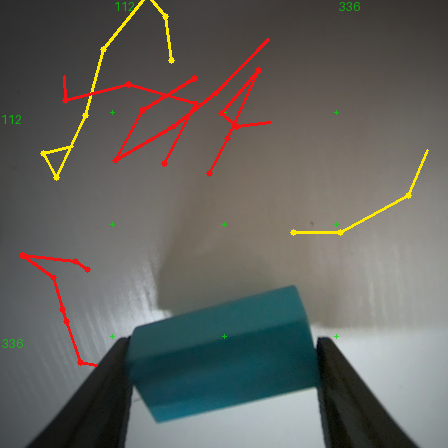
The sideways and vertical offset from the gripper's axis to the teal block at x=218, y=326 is 0.1 cm left and 1.6 cm up.
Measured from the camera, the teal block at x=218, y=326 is 8.7 cm away.
